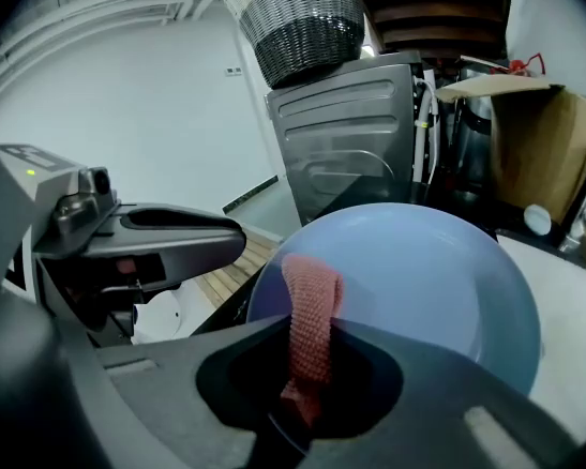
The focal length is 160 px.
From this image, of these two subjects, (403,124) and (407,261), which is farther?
(403,124)

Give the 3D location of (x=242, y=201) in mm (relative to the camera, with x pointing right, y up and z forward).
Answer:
(-637, 412, 2005)

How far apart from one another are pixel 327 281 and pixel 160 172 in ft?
5.917

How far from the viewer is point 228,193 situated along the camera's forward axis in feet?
6.001

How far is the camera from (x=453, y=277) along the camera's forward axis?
0.387 ft

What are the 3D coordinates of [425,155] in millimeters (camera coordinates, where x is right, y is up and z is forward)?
(364, 223, 344)

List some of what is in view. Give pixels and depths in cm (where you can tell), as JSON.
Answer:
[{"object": "plate", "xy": [426, 276], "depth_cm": 13.3}, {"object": "pink cloth", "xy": [311, 328]}]

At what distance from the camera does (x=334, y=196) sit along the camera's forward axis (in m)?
0.625

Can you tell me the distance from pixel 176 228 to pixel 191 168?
177.5cm

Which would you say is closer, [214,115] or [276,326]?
[276,326]

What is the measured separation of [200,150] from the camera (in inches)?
57.21

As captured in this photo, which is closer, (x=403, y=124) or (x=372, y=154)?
(x=403, y=124)

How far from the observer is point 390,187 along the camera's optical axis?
0.978 ft

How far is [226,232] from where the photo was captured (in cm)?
11.2

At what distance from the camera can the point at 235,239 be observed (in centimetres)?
11.4

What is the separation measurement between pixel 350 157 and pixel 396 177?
15.9cm

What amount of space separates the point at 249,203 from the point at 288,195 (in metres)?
0.511

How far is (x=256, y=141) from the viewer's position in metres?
1.869
